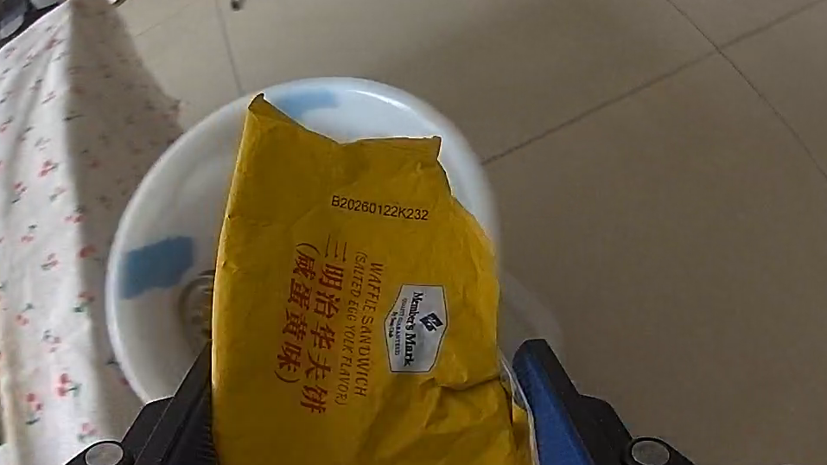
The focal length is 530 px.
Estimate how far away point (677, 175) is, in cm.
50.6
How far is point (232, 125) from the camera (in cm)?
28.2
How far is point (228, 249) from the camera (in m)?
0.111
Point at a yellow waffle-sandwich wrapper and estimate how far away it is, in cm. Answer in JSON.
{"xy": [362, 427], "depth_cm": 10.0}
